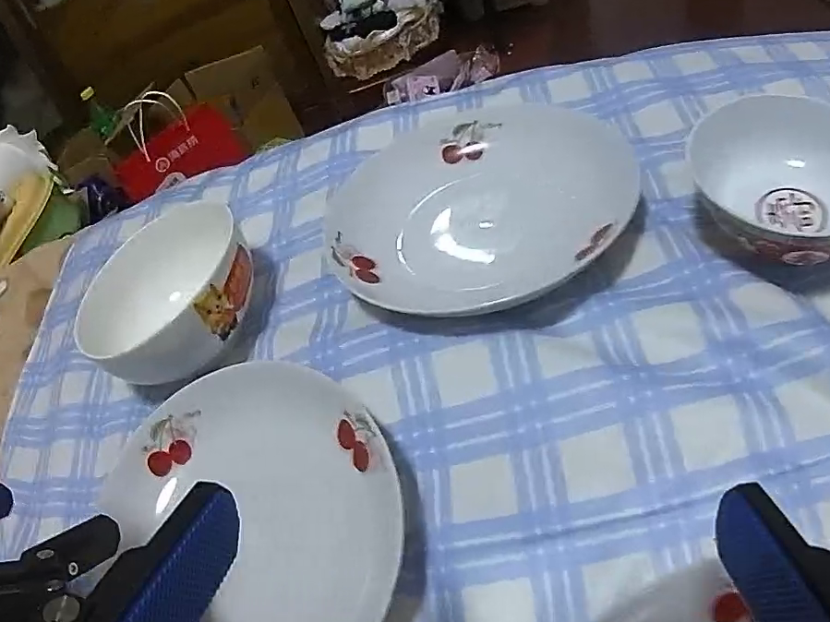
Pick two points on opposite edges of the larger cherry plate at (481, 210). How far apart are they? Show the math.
Real size ≈ 18.5 cm
Opposite edges: (326, 237), (640, 181)
Apparent size = √((640 − 326)² + (237 − 181)²) = 319 px
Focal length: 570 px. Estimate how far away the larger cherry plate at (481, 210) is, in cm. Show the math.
Depth = focal length × real size / apparent size = 570 × 18.5 / 319 = 33.1 cm
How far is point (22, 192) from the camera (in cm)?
69.1
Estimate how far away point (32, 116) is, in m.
1.237
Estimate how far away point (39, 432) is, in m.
0.331
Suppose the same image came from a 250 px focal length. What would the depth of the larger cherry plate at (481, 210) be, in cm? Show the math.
Depth = focal length × real size / apparent size = 250 × 18.5 / 319 = 14.5 cm
